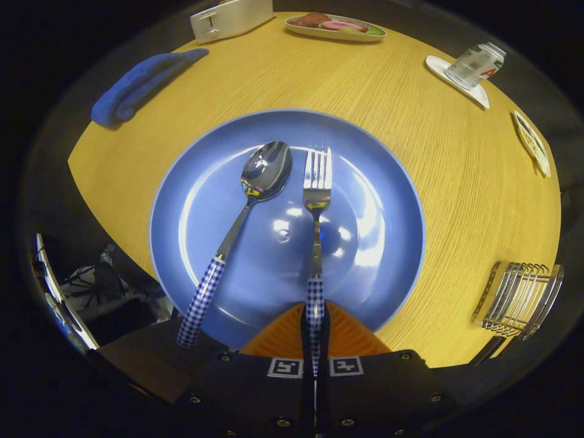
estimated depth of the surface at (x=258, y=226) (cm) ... 15.4
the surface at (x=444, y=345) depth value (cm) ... 13.4
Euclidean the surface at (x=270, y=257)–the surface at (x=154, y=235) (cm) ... 10.0
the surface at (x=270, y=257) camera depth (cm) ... 15.2
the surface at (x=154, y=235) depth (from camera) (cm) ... 13.4
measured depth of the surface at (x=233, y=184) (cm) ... 15.6
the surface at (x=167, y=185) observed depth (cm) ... 13.6
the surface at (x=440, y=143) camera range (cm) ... 15.9
